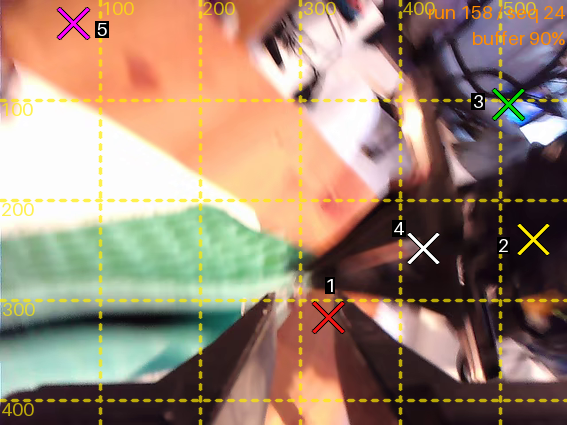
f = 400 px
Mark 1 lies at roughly 38.2cm from the camera.
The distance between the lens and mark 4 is 20.0cm.
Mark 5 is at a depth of 34.2cm.
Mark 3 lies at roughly 185.9cm from the camera.
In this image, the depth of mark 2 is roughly 18.8cm.
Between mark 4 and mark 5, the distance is 34.1cm.
